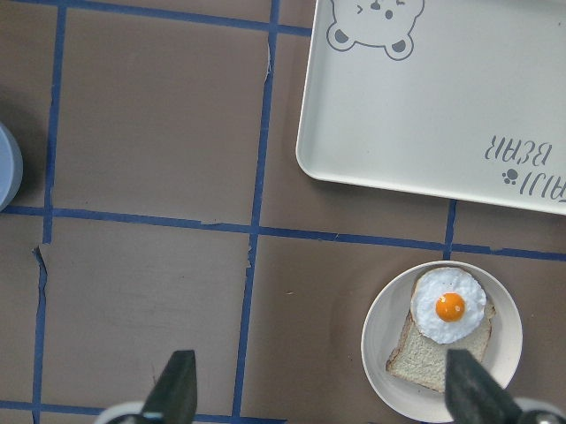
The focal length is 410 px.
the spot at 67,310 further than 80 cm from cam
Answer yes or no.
no
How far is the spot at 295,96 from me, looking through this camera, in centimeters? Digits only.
48
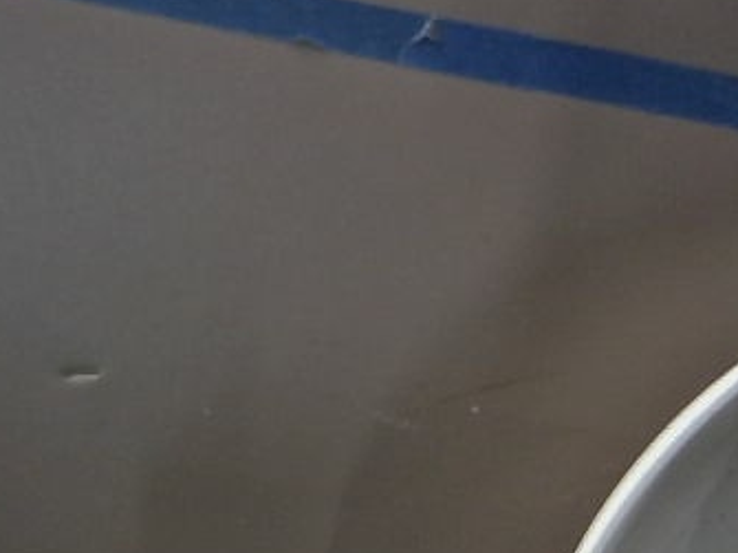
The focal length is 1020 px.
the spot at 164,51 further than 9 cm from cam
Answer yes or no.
yes
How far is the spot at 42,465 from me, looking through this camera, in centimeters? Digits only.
19
